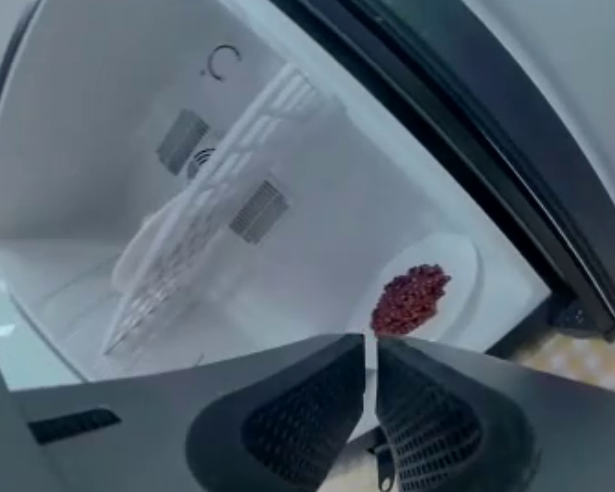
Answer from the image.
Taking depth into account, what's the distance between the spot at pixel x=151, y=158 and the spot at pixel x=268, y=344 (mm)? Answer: 338 mm.
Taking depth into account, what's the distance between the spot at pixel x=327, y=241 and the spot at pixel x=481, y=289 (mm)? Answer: 223 mm.
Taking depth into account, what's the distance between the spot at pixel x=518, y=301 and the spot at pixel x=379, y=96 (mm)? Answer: 161 mm.
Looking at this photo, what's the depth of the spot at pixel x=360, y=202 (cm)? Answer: 35.0 cm.
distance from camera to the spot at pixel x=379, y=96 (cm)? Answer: 11.8 cm.
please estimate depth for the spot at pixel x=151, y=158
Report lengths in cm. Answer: 38.8 cm.
